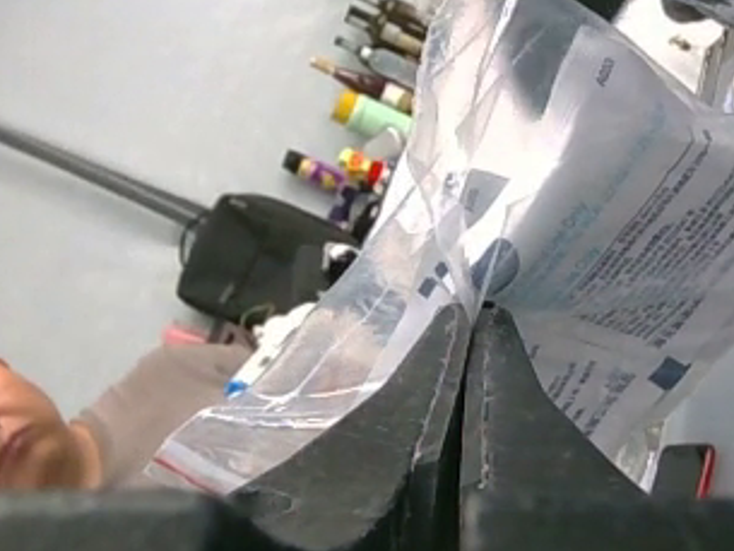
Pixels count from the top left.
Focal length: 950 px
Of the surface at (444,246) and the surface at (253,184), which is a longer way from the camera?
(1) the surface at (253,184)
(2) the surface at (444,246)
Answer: 1
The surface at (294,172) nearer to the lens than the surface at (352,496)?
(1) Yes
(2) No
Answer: 2
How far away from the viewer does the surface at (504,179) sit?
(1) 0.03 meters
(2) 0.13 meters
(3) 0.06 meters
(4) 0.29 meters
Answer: 2
